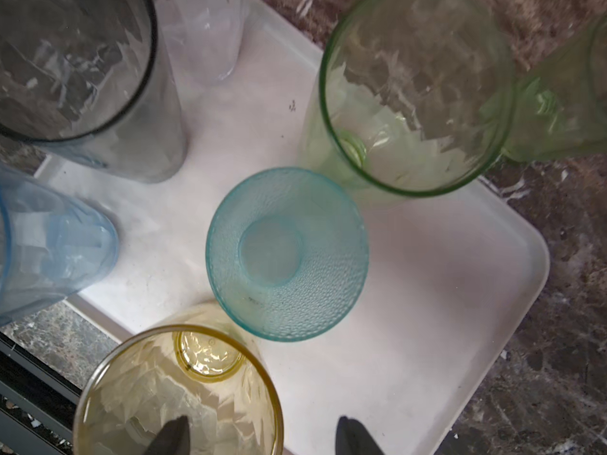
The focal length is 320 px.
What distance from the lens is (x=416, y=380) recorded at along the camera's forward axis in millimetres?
286

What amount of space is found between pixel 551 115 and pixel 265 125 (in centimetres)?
20.0

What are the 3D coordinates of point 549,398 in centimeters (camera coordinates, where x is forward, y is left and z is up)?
(31.2, -21.6, -14.3)

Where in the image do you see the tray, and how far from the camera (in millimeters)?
(426, 303), 291 millimeters

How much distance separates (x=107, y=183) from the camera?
0.25 m

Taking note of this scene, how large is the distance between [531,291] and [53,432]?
0.41m

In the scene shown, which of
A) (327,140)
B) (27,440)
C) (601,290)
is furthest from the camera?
(601,290)

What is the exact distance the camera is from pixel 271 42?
0.28 m

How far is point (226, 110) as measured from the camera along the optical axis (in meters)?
0.27

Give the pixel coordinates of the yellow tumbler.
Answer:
(128, 404)

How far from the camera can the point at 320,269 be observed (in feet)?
0.52

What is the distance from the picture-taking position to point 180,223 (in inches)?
10.03

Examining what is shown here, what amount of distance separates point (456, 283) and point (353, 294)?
17.2 cm

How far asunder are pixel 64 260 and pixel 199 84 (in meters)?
0.17

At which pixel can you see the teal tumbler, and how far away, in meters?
[287,253], 0.155 meters

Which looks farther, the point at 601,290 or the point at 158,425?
the point at 601,290

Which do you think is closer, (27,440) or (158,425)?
(158,425)

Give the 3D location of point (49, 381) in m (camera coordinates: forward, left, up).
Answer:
(0.233, 0.209, -0.118)

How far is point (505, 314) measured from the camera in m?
0.30

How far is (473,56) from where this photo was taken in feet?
0.51
